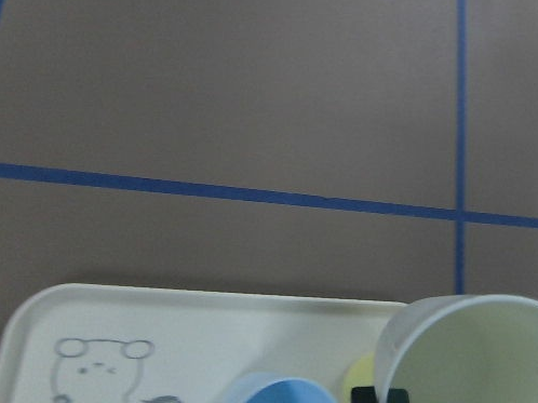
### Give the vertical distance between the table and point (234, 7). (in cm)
0 cm

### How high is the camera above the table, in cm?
39 cm

